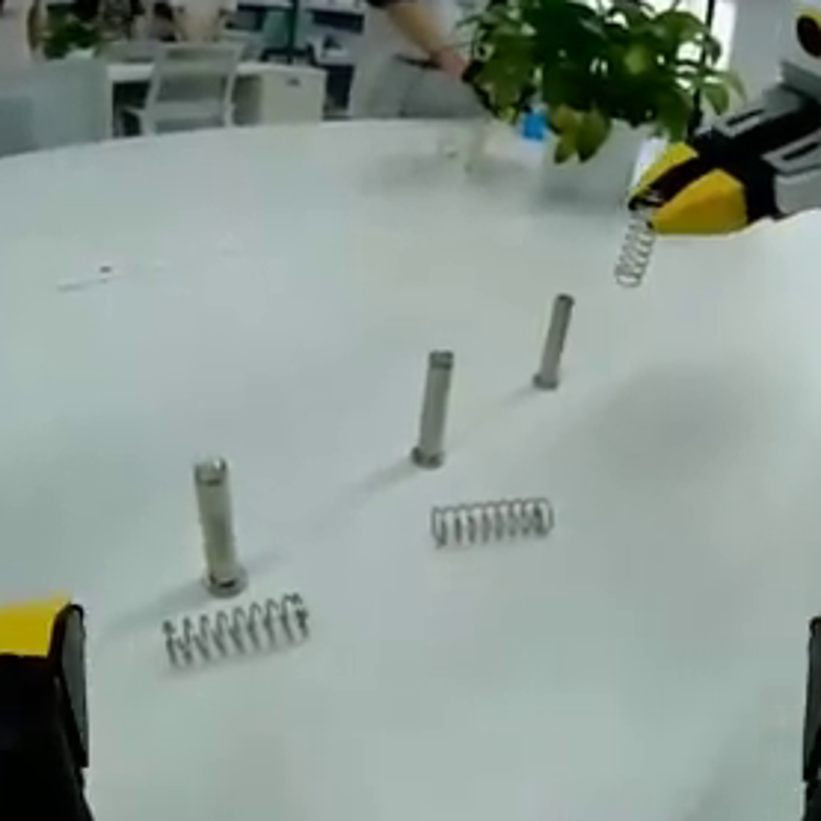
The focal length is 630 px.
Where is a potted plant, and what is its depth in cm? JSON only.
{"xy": [623, 69], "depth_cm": 76.0}
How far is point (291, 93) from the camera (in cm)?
297.1
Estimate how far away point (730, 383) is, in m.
0.421
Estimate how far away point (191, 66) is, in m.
2.608
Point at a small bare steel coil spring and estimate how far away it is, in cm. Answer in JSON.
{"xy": [457, 526], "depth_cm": 26.2}
